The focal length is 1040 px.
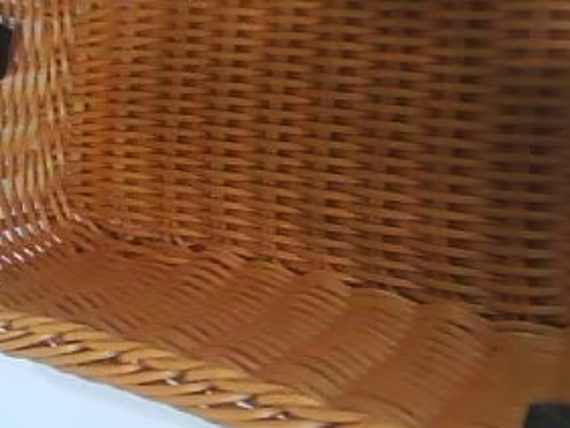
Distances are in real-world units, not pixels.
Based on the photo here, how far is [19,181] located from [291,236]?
0.391 feet

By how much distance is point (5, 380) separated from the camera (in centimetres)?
47.4

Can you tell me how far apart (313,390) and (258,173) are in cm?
12.1

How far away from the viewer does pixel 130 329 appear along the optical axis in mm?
305

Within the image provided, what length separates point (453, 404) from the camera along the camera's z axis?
25.1 centimetres

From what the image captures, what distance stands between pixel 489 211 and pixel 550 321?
0.04 meters

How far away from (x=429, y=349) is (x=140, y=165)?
0.500ft

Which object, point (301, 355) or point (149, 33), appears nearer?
point (301, 355)

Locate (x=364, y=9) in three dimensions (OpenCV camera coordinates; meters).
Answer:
(0.025, -0.066, 0.341)

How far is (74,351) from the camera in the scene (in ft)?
0.98

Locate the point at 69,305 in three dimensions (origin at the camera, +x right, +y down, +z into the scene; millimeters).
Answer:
(-70, 30, 332)

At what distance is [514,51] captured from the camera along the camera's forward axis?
1.021ft

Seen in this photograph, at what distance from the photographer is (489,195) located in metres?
0.31

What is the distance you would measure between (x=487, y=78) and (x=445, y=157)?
0.03 metres

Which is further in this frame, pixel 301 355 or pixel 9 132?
pixel 9 132

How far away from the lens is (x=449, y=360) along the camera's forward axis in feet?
0.92

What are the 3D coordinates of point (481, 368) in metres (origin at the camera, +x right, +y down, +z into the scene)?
(0.049, 0.039, 0.276)

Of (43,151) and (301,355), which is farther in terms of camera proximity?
(43,151)

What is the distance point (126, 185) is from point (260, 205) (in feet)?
0.21

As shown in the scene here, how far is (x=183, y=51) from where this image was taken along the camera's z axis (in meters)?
0.38

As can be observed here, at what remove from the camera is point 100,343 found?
0.962 feet
